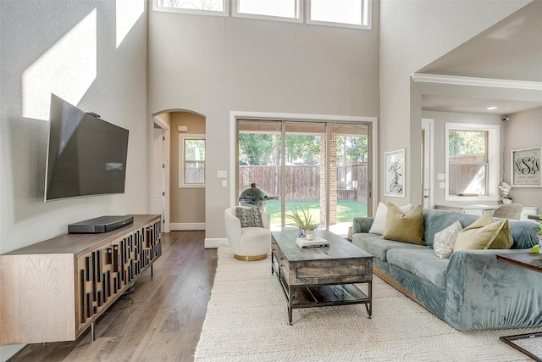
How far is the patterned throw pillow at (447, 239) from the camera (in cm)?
247.5
